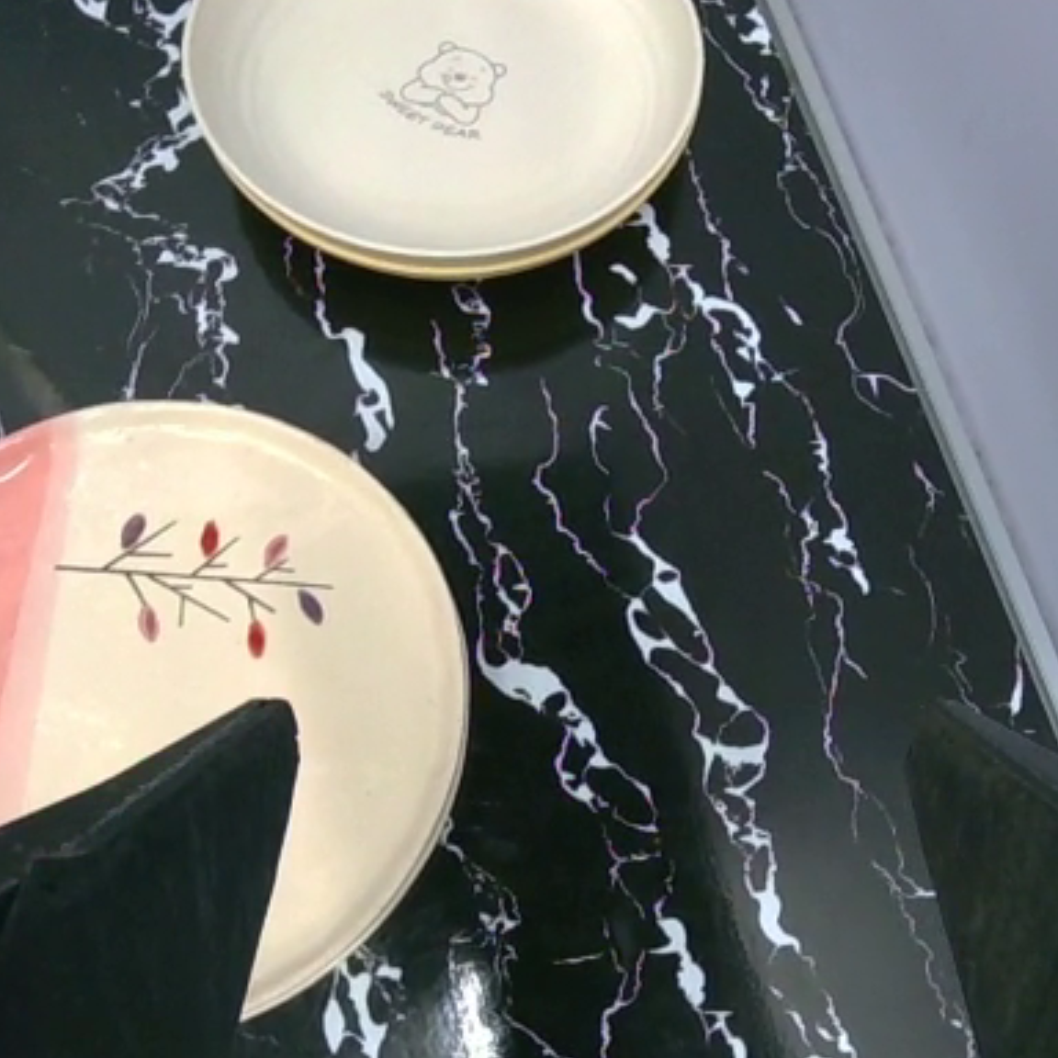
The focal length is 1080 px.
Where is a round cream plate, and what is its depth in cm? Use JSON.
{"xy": [439, 78], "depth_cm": 43.5}
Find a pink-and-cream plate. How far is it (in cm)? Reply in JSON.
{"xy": [136, 687], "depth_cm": 36.3}
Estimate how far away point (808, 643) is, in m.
0.392
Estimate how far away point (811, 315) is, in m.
0.431
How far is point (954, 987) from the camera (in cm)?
36.1
